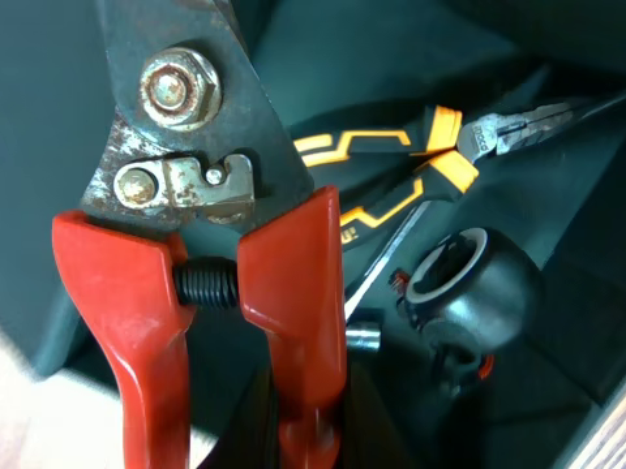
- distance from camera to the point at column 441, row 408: 23.1 cm.
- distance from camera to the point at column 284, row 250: 7.3 cm.
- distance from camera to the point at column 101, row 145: 13.6 cm.
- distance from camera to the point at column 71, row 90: 14.2 cm.
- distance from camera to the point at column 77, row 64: 14.0 cm.
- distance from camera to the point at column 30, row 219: 15.2 cm.
